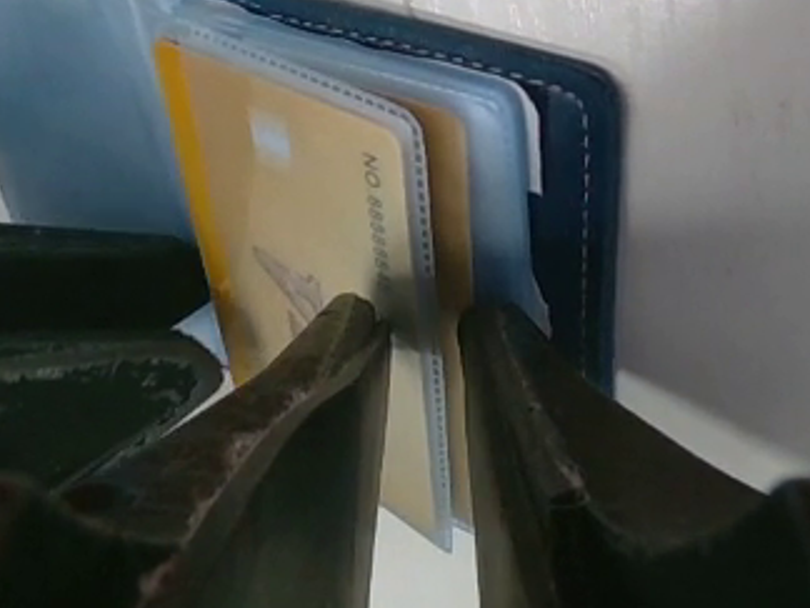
Prompt: From the camera's view, to reach the card holder at pixel (576,221), which way must the gold card at pixel (303,166) travel horizontally?
Response: Right

Prompt: Does forward motion of 3.1 centimetres put the gripper's fingertips on the near side of the point level with the gold card at pixel (303,166)? (yes/no)
Response: No

